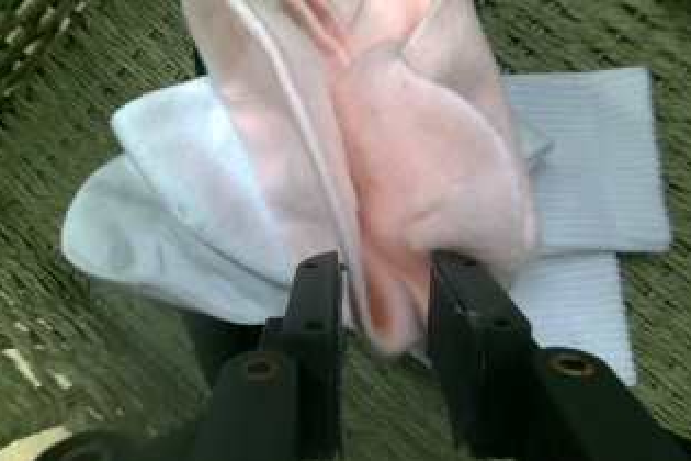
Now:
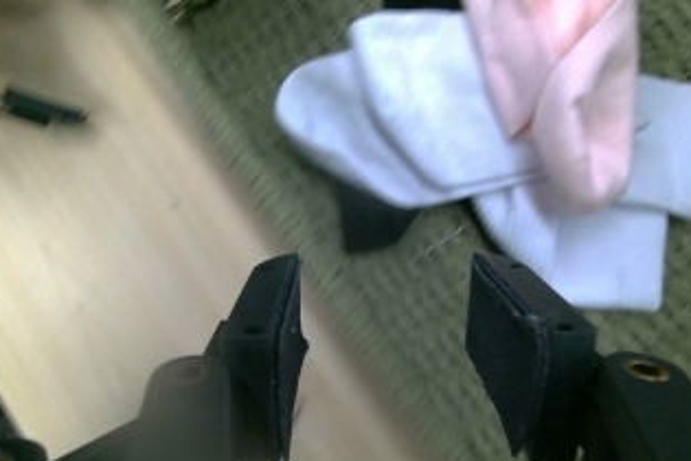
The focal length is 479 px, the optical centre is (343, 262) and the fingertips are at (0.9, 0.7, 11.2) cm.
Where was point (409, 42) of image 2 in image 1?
[201, 118]
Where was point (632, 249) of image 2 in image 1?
[580, 307]
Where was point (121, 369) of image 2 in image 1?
out of view
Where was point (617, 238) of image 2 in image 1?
[557, 298]
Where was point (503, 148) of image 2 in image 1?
[359, 226]
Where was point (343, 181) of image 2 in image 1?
[179, 306]
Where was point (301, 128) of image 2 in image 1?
[104, 257]
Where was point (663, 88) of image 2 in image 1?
[568, 86]
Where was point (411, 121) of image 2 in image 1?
[228, 223]
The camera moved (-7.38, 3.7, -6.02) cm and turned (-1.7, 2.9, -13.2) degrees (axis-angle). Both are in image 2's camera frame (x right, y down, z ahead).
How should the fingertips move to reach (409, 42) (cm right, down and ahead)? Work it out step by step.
Same point in image 1: (201, 118)
Lens distortion: small
Without the rotation = (201, 118) rotated by (1.7, -2.9, 13.2) degrees = (212, 68)
Disparity in x = 212 - 409 = -197 px
Pixels from centre = 212 - 343 = -131 px
Depth = (focal length × move right - pixels from centre × move ahead) / disparity = (479 × (-7.38) - (-131) × (-6.02)) / (-197) = (-3535.02 - 788.62) / (-197) = -4323.64 / (-197) = 21.9 cm
Right of the camera = (x - centre x) × depth / focal length = (409 - 343) × 21.9 / 479 = 3.0 cm
Down from the camera = (y - centre y) × depth / focal length = (42 - 262) × 21.9 / 479 = -10.1 cm
From the fingertips = (right, down, depth) - fingertips = (3.0, -10.1, 21.9) - (0.9, 0.7, 11.2) = (2.1, -10.8, 10.7) cm
Would closing now pinch that exact spot? no
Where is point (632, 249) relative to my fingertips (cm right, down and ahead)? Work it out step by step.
Same point in image 1: (580, 307)
Lens distortion: small
Without the rotation = (580, 307) rotated by (1.7, -2.9, 13.2) degrees = (536, 341)
Disparity in x = 536 - 632 = -96 px
Pixels from centre = 536 - 343 = 193 px
Depth = (focal length × move right - pixels from centre × move ahead) / disparity = (479 × (-7.38) - 193 × (-6.02)) / (-96) = (-3535.02 - (-1161.86)) / (-96) = -2373.16 / (-96) = 24.7 cm
Right of the camera = (x - centre x) × depth / focal length = (632 - 343) × 24.7 / 479 = 14.9 cm
Down from the camera = (y - centre y) × depth / focal length = (249 - 262) × 24.7 / 479 = -0.7 cm
From the fingertips = (right, down, depth) - fingertips = (14.9, -0.7, 24.7) - (0.9, 0.7, 11.2) = (14.0, -1.4, 13.5) cm
Would closing now pinch that exact spot? no
